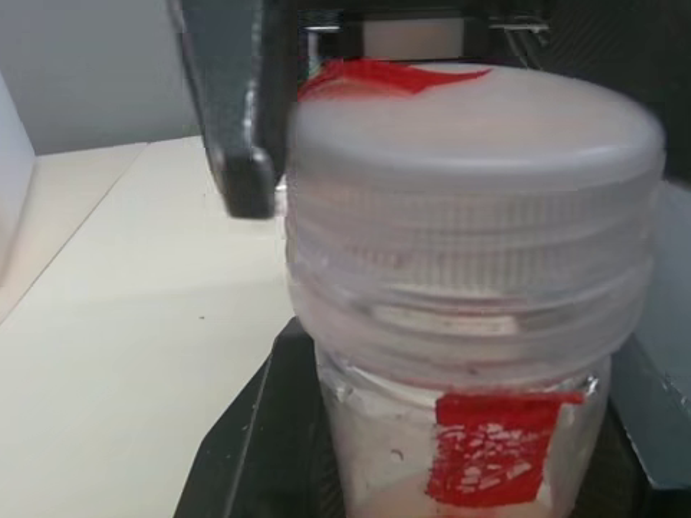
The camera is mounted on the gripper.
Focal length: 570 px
Input: How far does the spot at [302, 446] lie from the point of view of this shot? No need to be exact.
Output: 59 mm
Input: Relative to the camera, is the spot at [58, 257] nearer than the spot at [365, 471]? Write 1 for yes and 0 for no.
Output: 0
Input: The spot at [9, 221] or the spot at [496, 366]: which one is farther away from the camera?
Output: The spot at [9, 221]
Input: Which object has the greater depth, the spot at [2, 325] or the spot at [30, 231]?
Output: The spot at [30, 231]
Input: What's the 3D distance the spot at [365, 471] to the spot at [9, 221]? No need to be exact.
Output: 517 mm
Input: Straight-line distance, the spot at [58, 257] to the spot at [30, 231]? No need to be exact.
Output: 73 mm
